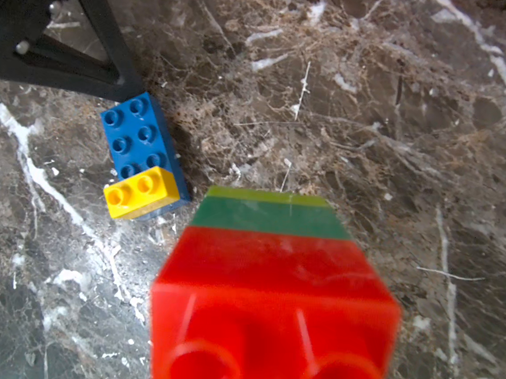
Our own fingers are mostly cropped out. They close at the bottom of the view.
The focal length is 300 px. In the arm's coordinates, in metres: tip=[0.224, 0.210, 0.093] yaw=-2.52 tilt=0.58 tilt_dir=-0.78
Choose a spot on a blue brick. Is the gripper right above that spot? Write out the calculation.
Blue brick: pixel (135, 123)
Spot straight below the gripper: (265, 312)
Offset right in the picture ≈ -0.076 m
Offset up in the picture ≈ 0.102 m
Picture right, in the arm's axes = (cos(yaw), sin(yaw)) = (cos(-2.52), sin(-2.52)) = (-0.813, -0.582)
Picture up, in the arm's axes = (-sin(yaw), cos(yaw)) = (0.582, -0.813)
Move = offset right × picture right + offset up × picture up = -0.076 × (-0.813, -0.582) + 0.102 × (0.582, -0.813) = (0.121, -0.039) m
Target = tip + move = (0.224, 0.210) + (0.121, -0.039) = (0.345, 0.171) m
Distance to move = √(0.121² + (-0.039)²) = 0.127 m
Lined up (within 0.02 m)? 0.127 ≥ 0.02, so no
